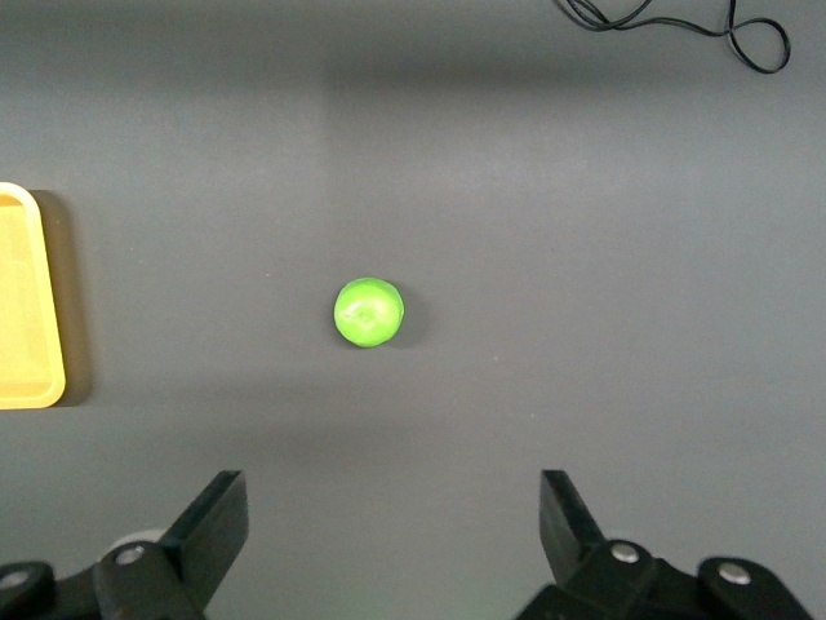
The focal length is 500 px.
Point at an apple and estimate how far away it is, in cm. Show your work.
Pixel: (369, 313)
Opposite edges: (352, 344), (384, 280)
Span in the image = √((384 - 352)² + (344 - 280)²) = 72 px
Physical span ≈ 7.9 cm
Distance = focal length · physical span / span in the image = 500 · 7.9 / 72 = 54.9 cm
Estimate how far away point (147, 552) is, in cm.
10.7
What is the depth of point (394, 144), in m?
0.574
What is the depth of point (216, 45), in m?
0.560
